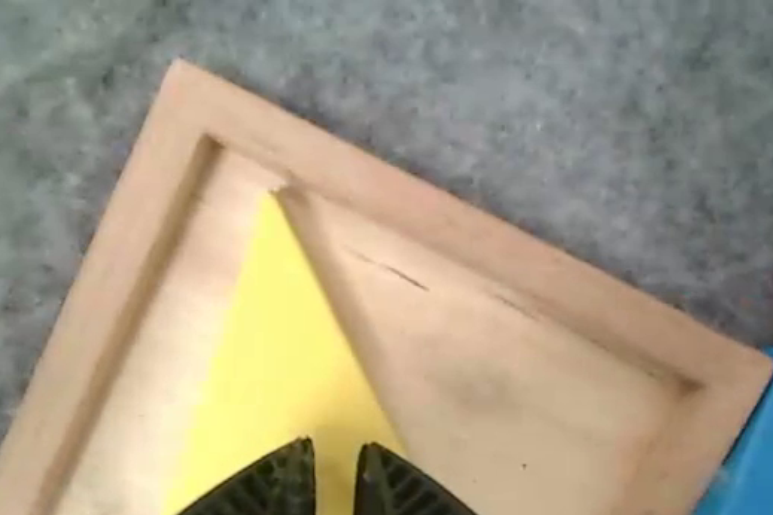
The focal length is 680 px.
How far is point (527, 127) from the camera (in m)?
0.129
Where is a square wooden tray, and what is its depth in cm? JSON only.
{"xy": [565, 401], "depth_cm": 13.2}
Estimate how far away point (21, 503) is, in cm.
13.0
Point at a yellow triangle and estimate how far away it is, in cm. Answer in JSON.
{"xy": [286, 380], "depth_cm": 13.2}
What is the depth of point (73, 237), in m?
0.133
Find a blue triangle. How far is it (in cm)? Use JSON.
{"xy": [763, 499], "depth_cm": 12.4}
